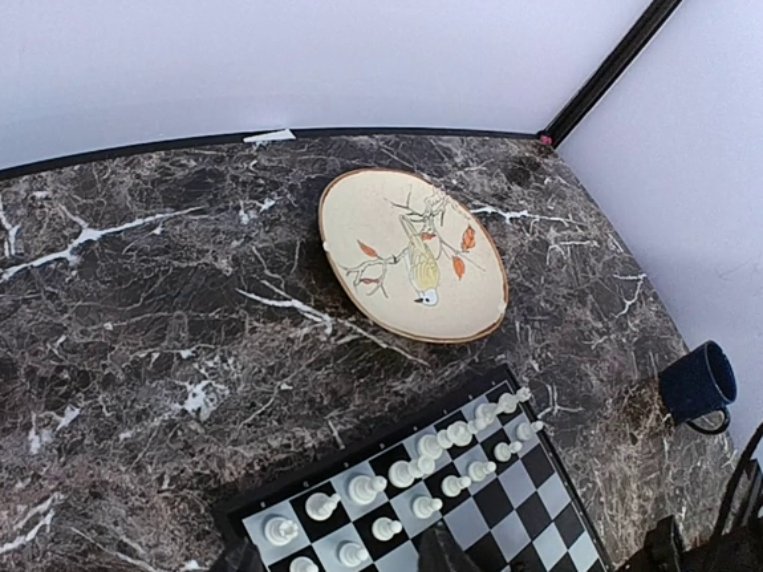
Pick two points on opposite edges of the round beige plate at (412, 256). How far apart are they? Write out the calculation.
True size: about 19.9 cm
Edge pixels: (334, 180), (487, 333)
Apparent size = sqrt((487 - 334)^2 + (333 - 180)^2) = 216 px
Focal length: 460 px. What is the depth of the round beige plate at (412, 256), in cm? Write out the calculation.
Depth = focal length * true size / apparent size = 460 * 19.9 / 216 = 42.4 cm
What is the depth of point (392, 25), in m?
0.418
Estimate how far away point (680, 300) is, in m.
0.644
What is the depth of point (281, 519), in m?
0.259
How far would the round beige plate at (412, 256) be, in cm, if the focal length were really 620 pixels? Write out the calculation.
Depth = focal length * true size / apparent size = 620 * 19.9 / 216 = 57.1 cm
